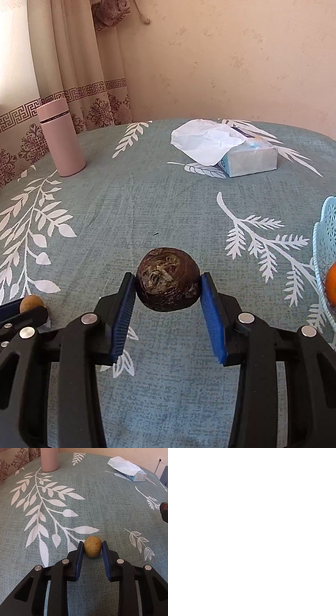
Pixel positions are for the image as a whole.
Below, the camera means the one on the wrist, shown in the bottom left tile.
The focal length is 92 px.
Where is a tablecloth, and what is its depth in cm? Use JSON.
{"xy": [93, 496], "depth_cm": 21.0}
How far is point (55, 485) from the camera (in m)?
0.215
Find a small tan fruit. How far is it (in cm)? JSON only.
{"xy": [93, 549], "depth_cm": 11.1}
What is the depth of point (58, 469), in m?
0.303
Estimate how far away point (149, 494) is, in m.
0.273
